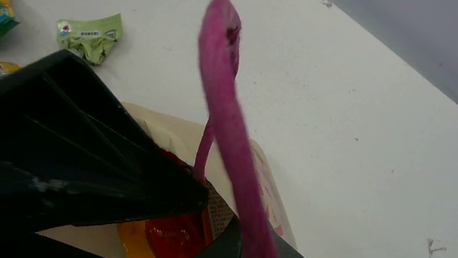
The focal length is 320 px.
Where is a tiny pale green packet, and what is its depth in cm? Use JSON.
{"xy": [90, 39], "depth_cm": 39.5}
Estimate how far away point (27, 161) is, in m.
0.09
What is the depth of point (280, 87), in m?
0.48
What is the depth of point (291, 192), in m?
0.45
